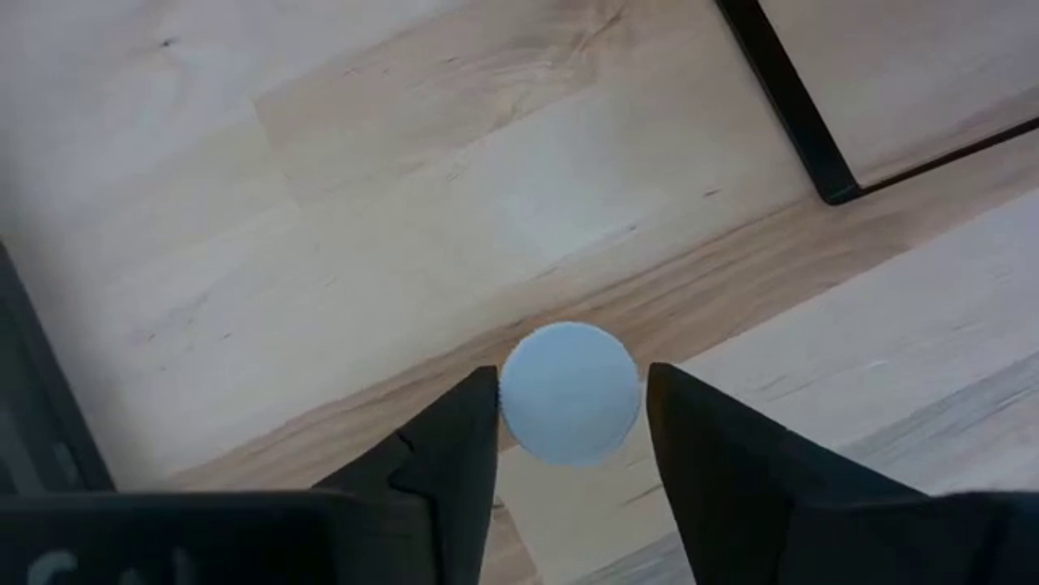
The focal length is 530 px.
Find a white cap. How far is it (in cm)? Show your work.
Position in the image: (572, 392)
Edges: (570, 322), (570, 463)
Span in the image = 463 − 322 = 141 px
Real span ≈ 2.7 cm
Depth = focal length × real span / span in the image = 530 × 2.7 / 141 = 10.1 cm
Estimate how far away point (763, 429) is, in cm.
7.4
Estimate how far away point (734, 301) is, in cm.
16.2
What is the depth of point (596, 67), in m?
0.17
